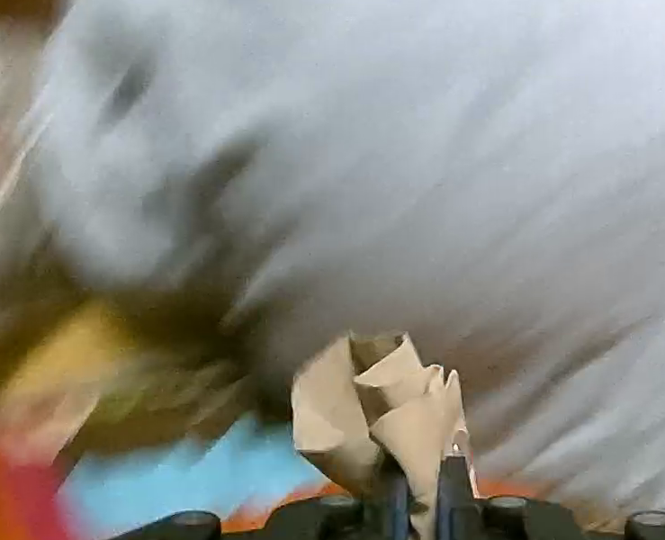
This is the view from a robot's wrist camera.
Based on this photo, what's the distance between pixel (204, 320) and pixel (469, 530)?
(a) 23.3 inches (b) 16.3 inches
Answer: b
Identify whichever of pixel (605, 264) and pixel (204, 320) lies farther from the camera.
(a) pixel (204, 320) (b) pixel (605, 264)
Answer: a
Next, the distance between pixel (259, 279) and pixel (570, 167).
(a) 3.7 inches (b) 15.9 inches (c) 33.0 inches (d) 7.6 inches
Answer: d
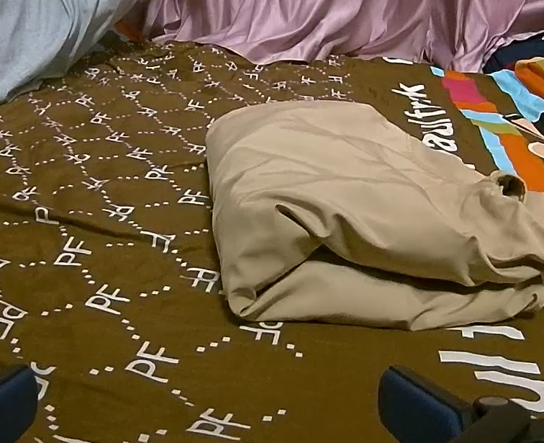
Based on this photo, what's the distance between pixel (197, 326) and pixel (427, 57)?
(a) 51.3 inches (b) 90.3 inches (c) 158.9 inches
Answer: a
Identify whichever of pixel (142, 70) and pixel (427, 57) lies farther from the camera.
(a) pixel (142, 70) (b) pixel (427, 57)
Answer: b
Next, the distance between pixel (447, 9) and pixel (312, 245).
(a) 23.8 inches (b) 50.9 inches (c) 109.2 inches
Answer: b
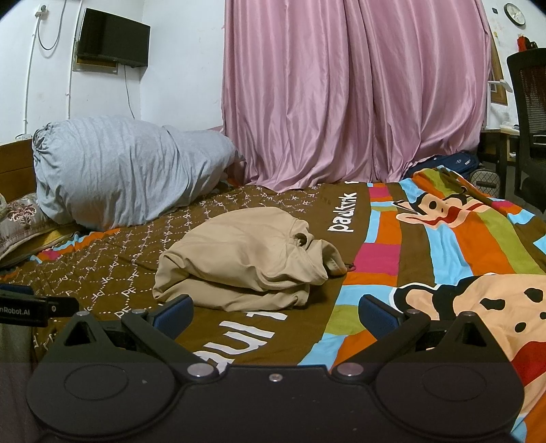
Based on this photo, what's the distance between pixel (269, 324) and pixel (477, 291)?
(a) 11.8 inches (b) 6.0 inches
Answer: a
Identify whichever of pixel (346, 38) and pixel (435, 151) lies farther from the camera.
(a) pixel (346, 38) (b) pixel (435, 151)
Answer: b
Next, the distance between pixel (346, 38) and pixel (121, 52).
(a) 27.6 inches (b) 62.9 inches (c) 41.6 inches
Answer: b
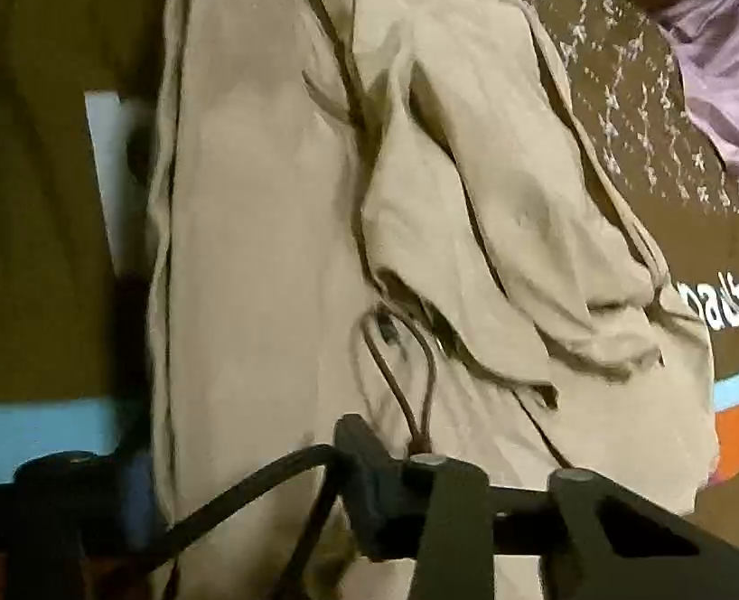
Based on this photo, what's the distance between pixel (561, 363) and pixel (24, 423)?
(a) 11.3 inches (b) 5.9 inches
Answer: a
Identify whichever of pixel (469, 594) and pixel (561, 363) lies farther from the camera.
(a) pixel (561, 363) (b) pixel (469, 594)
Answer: a
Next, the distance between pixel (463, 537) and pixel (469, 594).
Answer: 0.5 inches
